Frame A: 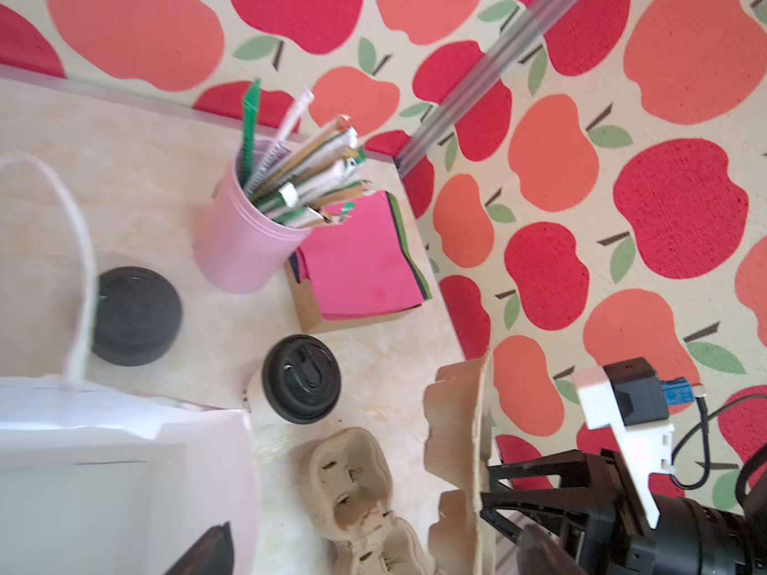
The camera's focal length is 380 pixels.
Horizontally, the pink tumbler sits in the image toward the left.
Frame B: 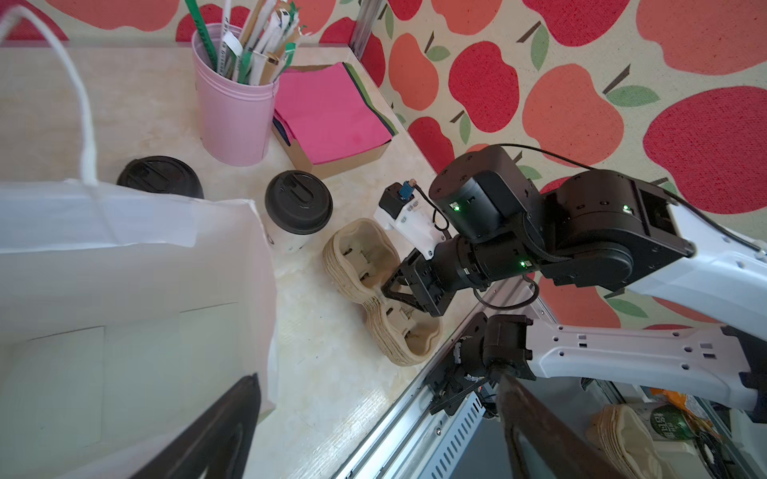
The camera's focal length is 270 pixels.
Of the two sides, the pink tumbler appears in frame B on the left.
